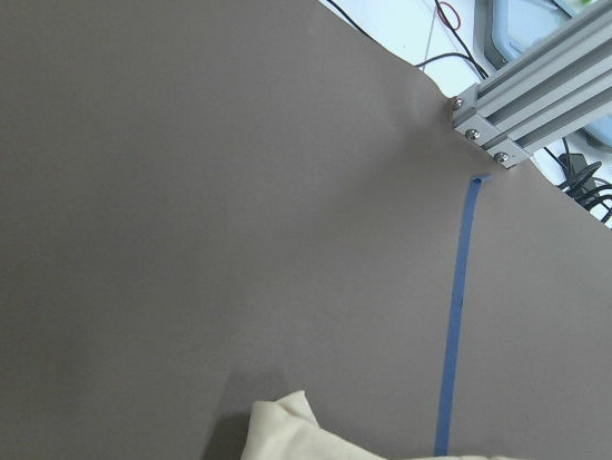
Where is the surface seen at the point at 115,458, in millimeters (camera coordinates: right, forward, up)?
(-74, 201, -89)

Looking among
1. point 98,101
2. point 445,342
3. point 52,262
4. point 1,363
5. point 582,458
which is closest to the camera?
point 1,363

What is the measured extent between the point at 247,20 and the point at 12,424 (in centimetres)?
24.9

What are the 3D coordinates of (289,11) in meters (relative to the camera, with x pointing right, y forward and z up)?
(-0.010, 0.343, 0.143)

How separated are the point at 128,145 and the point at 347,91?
15.7 cm

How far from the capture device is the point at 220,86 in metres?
0.29

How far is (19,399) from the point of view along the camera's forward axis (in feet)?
0.63

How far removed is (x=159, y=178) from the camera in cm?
25.2

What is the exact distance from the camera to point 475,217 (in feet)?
1.22

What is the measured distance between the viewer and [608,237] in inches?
18.43

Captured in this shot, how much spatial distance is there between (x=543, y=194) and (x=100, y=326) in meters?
0.36

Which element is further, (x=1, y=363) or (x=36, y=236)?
(x=36, y=236)

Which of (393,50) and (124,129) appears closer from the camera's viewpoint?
(124,129)

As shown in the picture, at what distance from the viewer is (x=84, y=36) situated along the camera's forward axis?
0.26 m

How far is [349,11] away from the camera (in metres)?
0.56

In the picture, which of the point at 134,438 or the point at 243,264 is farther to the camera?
the point at 243,264

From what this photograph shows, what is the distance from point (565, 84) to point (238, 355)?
266mm

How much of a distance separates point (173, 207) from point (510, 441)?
24.7 centimetres

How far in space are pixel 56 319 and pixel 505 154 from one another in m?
0.33

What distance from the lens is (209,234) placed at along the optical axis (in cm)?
25.6

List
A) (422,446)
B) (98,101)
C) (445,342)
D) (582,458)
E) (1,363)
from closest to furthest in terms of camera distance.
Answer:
(1,363)
(98,101)
(422,446)
(445,342)
(582,458)

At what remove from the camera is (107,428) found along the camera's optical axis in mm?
203

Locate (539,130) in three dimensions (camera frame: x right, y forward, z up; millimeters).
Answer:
(169, 374, 72)
